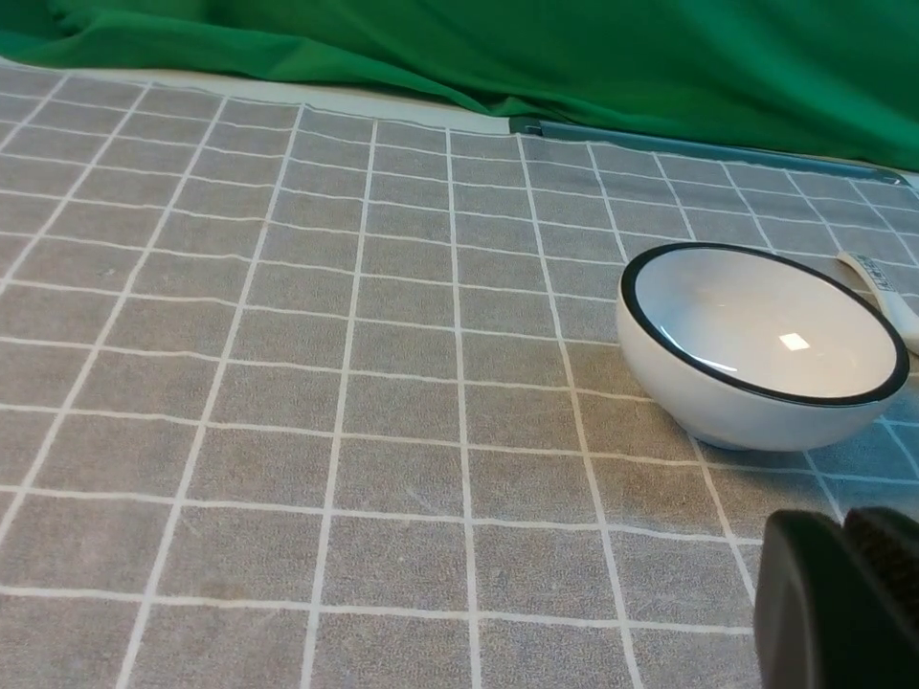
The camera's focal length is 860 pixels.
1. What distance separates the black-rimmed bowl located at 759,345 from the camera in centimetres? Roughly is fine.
The black-rimmed bowl located at 759,345 lies at roughly 38 cm from the camera.
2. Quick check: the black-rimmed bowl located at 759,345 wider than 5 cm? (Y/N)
Y.
